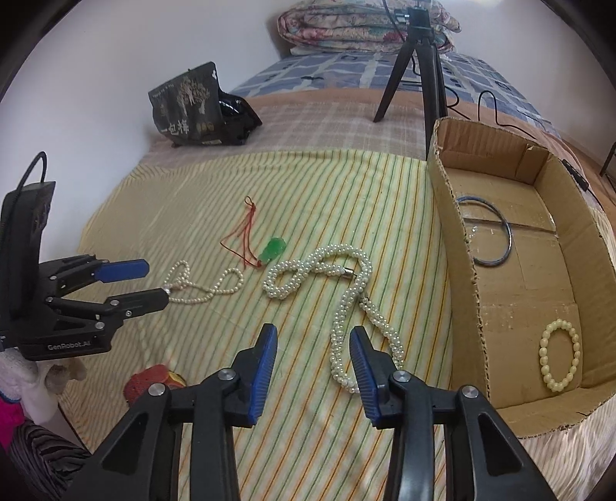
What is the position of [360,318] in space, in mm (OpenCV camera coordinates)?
(36, 36, 166)

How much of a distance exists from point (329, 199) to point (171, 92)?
14.22 inches

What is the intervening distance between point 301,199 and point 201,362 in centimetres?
17.9

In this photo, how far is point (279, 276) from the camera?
197 mm

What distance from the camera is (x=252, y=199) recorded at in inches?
9.85

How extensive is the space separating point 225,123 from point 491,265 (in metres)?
0.376

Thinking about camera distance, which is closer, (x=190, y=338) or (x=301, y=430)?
(x=301, y=430)

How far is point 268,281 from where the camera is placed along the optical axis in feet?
0.629

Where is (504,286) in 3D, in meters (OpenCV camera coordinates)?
(0.159, 0.015, 0.145)

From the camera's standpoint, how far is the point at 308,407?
14.3 cm

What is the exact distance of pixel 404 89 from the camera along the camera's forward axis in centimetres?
38.8

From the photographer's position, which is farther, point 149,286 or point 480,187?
point 149,286

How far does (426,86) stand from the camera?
0.180m

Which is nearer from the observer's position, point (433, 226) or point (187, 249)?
point (433, 226)

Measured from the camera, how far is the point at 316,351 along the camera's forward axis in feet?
0.530

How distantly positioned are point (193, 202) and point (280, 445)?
0.284 m

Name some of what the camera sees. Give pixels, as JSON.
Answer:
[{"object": "pale bead bracelet", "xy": [560, 355]}, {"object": "metal bangle", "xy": [489, 235]}]

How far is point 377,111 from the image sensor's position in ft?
0.962
